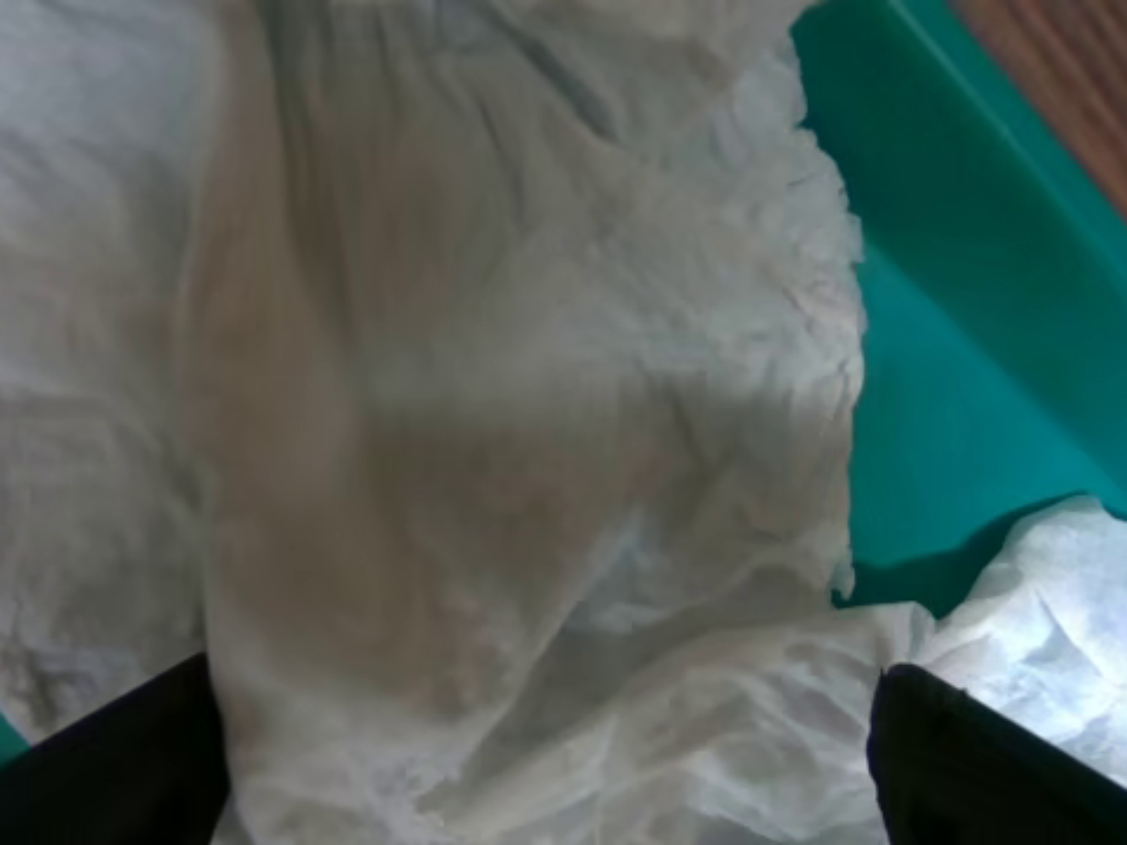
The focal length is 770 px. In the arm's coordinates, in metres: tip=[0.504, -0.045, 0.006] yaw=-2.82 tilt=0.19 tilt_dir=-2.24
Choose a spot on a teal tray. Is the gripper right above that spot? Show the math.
Teal tray: pixel (1055, 386)
Where the gripper would land: (552, 694)
Gap right in the image: about 0.065 m
Gap up in the image: about 0.037 m
Image right, in the arm's axes = (cos(yaw), sin(yaw)) = (cos(-2.82), sin(-2.82)) = (-0.949, -0.316)
Image up, in the arm's axes = (-sin(yaw), cos(yaw)) = (0.316, -0.949)
Move = gap right * image right + gap up * image up = 0.065 * (-0.949, -0.316) + 0.037 * (0.316, -0.949) = (-0.050, -0.056) m
Goal = tip + move = (0.504, -0.045) + (-0.050, -0.056) = (0.454, -0.101) m
Length of the move = sqrt((-0.050)^2 + (-0.056)^2) = 0.075 m
Lined up (within 0.02 m)? 0.075 >= 0.02, so no
